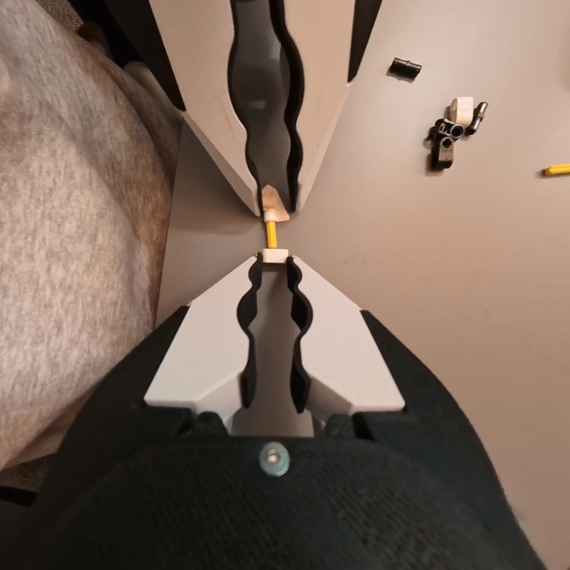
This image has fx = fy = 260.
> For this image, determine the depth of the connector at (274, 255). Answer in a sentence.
In this image, the depth of the connector at (274, 255) is roughly 15.2 cm.
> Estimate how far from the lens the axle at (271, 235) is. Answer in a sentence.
Seen from the camera, the axle at (271, 235) lies at a depth of 15.3 cm.
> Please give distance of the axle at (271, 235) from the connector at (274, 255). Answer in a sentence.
Taking depth into account, the axle at (271, 235) and the connector at (274, 255) are 1.2 cm apart.
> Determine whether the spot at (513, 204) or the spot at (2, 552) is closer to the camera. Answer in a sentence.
Of the spot at (513, 204) and the spot at (2, 552), nearest the camera position is the spot at (513, 204).
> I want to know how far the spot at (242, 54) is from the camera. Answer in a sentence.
Measured from the camera, the spot at (242, 54) is 15.1 cm away.
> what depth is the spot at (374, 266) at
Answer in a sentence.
The camera depth at the spot at (374, 266) is 15.7 cm.
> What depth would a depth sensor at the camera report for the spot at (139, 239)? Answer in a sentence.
The spot at (139, 239) appears at a camera distance of 17.3 cm.
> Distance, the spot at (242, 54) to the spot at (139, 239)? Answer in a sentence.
The distance from the spot at (242, 54) to the spot at (139, 239) is 13.2 cm.
